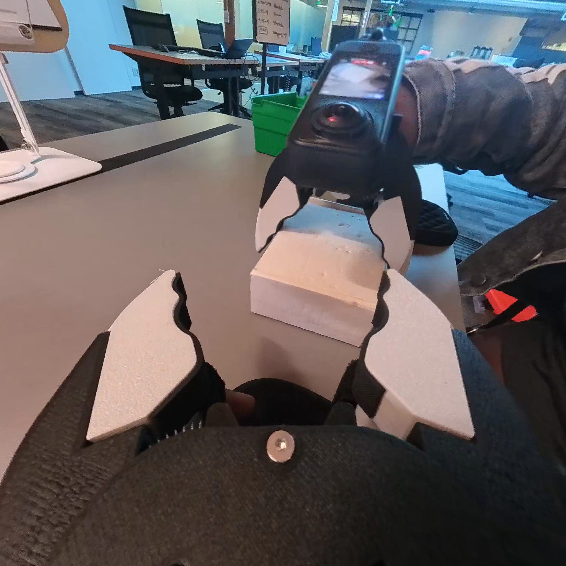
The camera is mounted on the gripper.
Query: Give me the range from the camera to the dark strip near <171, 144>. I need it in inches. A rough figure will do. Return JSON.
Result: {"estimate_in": 21}
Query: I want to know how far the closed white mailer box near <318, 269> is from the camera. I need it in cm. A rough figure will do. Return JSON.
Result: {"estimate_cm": 20}
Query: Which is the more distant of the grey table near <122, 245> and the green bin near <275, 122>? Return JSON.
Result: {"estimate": "green bin"}
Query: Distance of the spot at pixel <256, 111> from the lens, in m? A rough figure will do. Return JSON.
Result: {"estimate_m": 0.50}
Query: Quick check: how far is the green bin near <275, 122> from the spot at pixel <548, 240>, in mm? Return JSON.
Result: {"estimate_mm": 480}
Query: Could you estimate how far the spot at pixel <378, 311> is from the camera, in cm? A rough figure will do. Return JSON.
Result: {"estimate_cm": 10}
